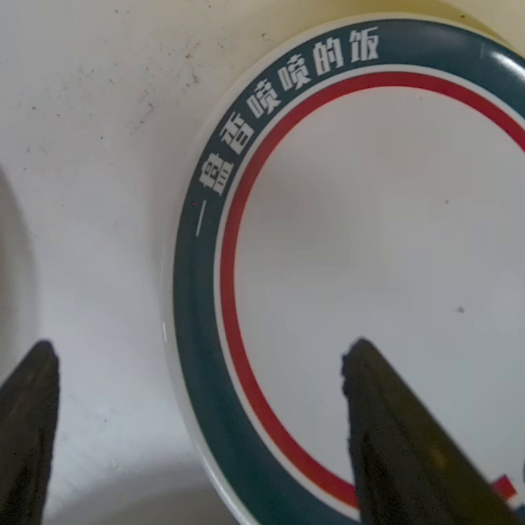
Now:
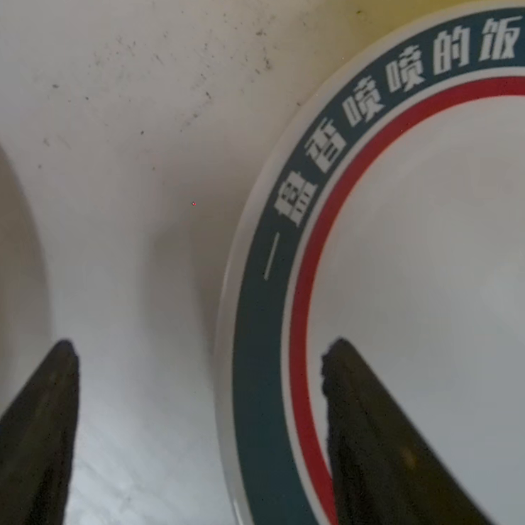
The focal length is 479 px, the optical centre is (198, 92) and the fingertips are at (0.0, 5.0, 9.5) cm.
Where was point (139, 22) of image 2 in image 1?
[94, 55]
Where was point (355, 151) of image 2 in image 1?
[262, 136]
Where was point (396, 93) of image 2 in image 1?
[290, 91]
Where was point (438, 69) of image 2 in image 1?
[320, 71]
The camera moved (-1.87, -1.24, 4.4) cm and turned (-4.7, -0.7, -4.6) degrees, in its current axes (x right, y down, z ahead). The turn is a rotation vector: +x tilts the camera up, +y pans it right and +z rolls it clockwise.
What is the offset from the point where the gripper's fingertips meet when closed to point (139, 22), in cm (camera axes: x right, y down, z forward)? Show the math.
In image 1: (94, 55)
Lens distortion: small
Without the rotation = (94, 55) rotated by (4.7, 0.7, 4.6) degrees = (104, 7)
Disparity in x = 104 - 139 = -35 px
Pixels from centre = 104 - 198 = -94 px
Depth = (focal length * move right - pixels from centre * move ahead) / disparity = (479 * (-1.87) - (-94) * 4.4) / (-35) = (-895.73 - (-413.6)) / (-35) = -482.13 / (-35) = 13.8 cm
Right of the camera = (x - centre x) * depth / focal length = (139 - 198) * 13.8 / 479 = -1.7 cm
Down from the camera = (y - centre y) * depth / focal length = (22 - 92) * 13.8 / 479 = -2.0 cm
Offset = (right, down, depth) - fingertips = (-1.7, -2.0, 13.8) - (0.0, 5.0, 9.5) = (-1.7, -7.0, 4.3) cm
Is that point where the fingertips would close? no
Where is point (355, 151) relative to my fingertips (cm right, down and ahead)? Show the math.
In image 1: (262, 136)
Lens distortion: small
Without the rotation = (262, 136) rotated by (4.7, 0.7, 4.6) degrees = (266, 102)
Disparity in x = 266 - 355 = -89 px
Pixels from centre = 266 - 198 = 68 px
Depth = (focal length * move right - pixels from centre * move ahead) / disparity = (479 * (-1.87) - 68 * 4.4) / (-89) = (-895.73 - 299.2) / (-89) = -1194.93 / (-89) = 13.4 cm
Right of the camera = (x - centre x) * depth / focal length = (355 - 198) * 13.4 / 479 = 4.4 cm
Down from the camera = (y - centre y) * depth / focal length = (151 - 92) * 13.4 / 479 = 1.7 cm
Offset = (right, down, depth) - fingertips = (4.4, 1.7, 13.4) - (0.0, 5.0, 9.5) = (4.4, -3.3, 3.9) cm
Is that point where the fingertips would close? no
